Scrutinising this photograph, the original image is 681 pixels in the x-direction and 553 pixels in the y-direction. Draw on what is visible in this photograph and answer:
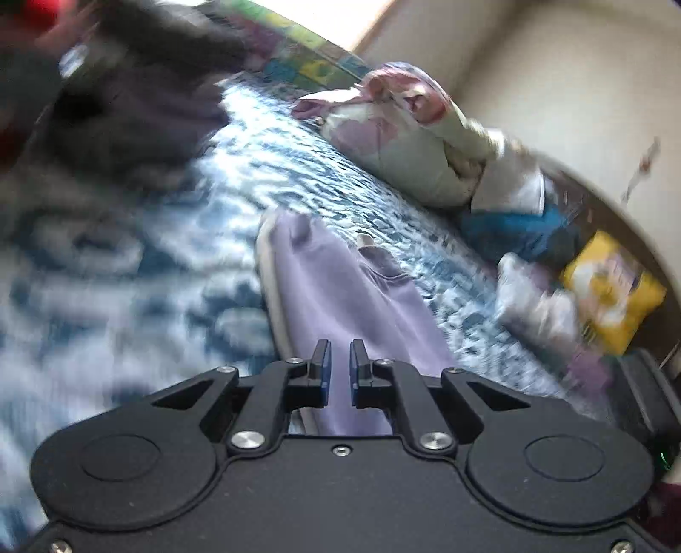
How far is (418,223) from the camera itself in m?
0.819

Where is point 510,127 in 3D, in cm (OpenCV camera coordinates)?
(97.6, -85.2, 151.6)

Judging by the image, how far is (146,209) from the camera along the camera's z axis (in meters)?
0.245

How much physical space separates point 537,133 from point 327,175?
1411 mm

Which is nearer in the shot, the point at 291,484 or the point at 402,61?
the point at 291,484

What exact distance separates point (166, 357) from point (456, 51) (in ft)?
7.524

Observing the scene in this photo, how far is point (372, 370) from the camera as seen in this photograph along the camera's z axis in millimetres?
109

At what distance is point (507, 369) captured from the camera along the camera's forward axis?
17.19 inches

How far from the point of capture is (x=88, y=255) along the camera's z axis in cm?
16.9

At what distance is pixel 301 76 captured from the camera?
150.0cm

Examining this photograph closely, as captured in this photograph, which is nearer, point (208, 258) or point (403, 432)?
point (403, 432)

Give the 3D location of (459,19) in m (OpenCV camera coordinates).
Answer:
(0.760, -1.658, 1.457)

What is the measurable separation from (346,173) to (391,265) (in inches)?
19.05

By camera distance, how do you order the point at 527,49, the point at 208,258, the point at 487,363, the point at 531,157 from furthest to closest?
the point at 527,49 → the point at 531,157 → the point at 487,363 → the point at 208,258

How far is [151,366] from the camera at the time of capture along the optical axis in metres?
0.150

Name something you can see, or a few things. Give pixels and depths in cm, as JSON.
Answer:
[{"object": "blue-and-white patterned bed", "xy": [264, 170], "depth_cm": 48.0}]

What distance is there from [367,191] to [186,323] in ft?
2.179

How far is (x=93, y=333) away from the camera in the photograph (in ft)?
0.453
